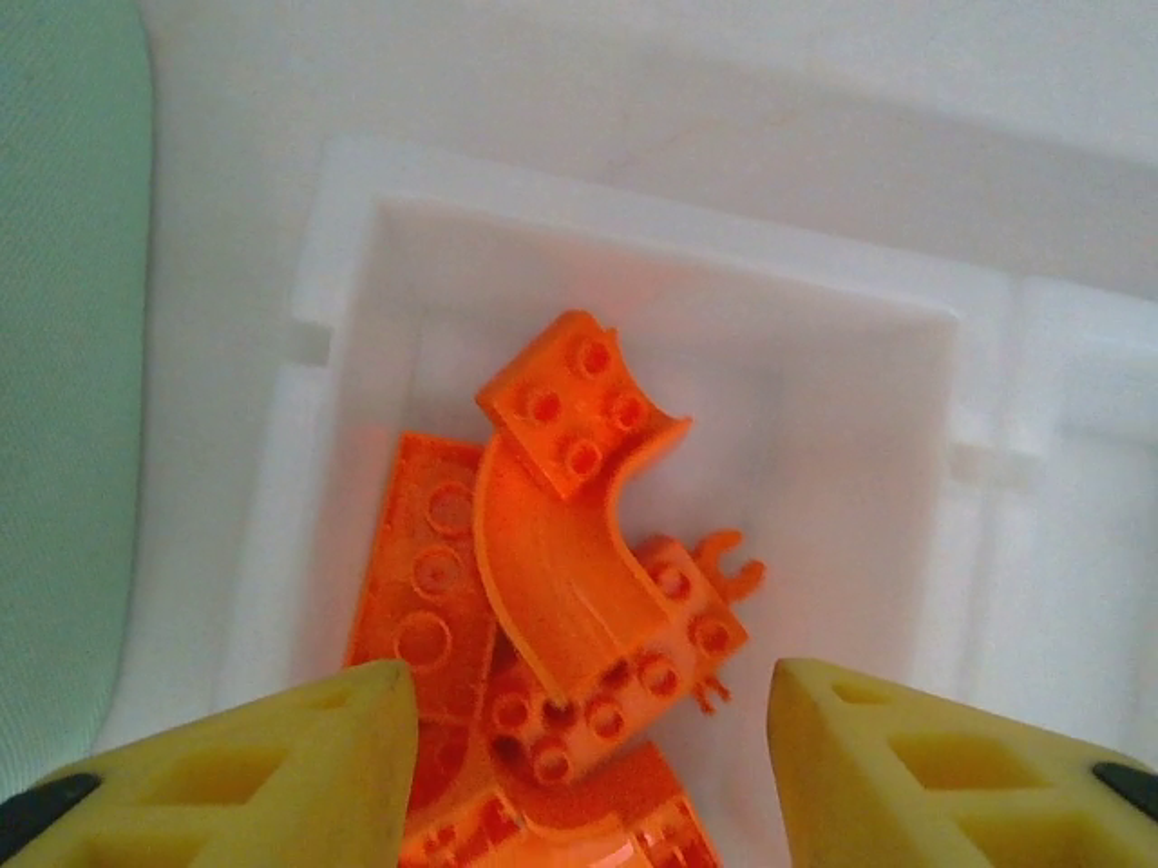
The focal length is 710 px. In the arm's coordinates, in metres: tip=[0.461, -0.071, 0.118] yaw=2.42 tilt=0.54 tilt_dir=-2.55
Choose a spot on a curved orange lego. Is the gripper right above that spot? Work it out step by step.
Curved orange lego: pixel (572, 597)
Where the gripper would land: (550, 617)
Offset right in the image ≈ 0.005 m
Offset up in the image ≈ 0.004 m
Image right, in the arm's axes = (cos(yaw), sin(yaw)) = (cos(2.42), sin(2.42)) = (-0.751, 0.661)
Image up, in the arm's axes = (-sin(yaw), cos(yaw)) = (-0.661, -0.751)
Move = offset right × image right + offset up × image up = 0.005 × (-0.751, 0.661) + 0.004 × (-0.661, -0.751) = (-0.006, 0.000) m
New position = tip + move = (0.461, -0.071) + (-0.006, 0.000) = (0.455, -0.071) m
Length of the move = √((-0.006)² + 0.000²) = 0.006 m
Lined up (within 0.02 m)? 0.006 < 0.02, so yes
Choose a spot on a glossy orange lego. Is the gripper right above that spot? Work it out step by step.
Glossy orange lego: pixel (424, 610)
Where the gripper would land: (550, 617)
Offset right in the image ≈ -0.028 m
Offset up in the image ≈ 0.000 m
Image right, in the arm's axes = (cos(yaw), sin(yaw)) = (cos(2.42), sin(2.42)) = (-0.751, 0.661)
Image up, in the arm's axes = (-sin(yaw), cos(yaw)) = (-0.661, -0.751)
Move = offset right × image right + offset up × image up = -0.028 × (-0.751, 0.661) + 0.000 × (-0.661, -0.751) = (0.021, -0.019) m
New position = tip + move = (0.461, -0.071) + (0.021, -0.019) = (0.482, -0.090) m
Length of the move = √(0.021² + (-0.019)²) = 0.028 m
Lined up (within 0.02 m)? 0.028 ≥ 0.02, so no
